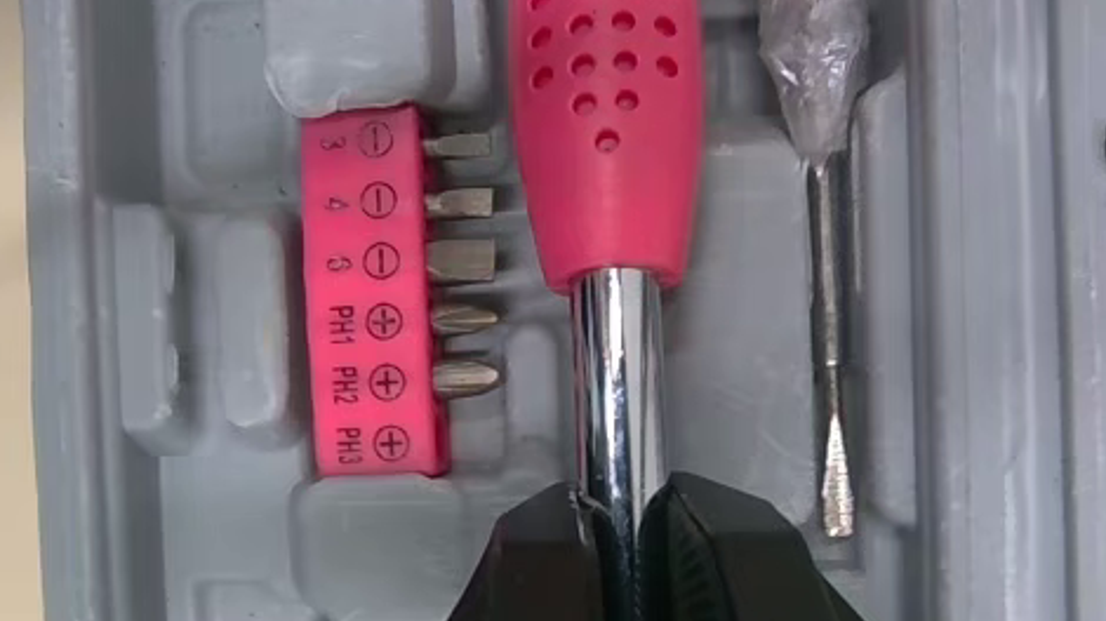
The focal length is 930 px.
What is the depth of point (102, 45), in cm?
12.2
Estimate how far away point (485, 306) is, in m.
0.124
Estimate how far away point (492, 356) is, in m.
0.124
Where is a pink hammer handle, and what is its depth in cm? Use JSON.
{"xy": [608, 78], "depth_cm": 10.0}
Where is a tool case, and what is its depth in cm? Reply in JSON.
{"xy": [248, 605], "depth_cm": 13.4}
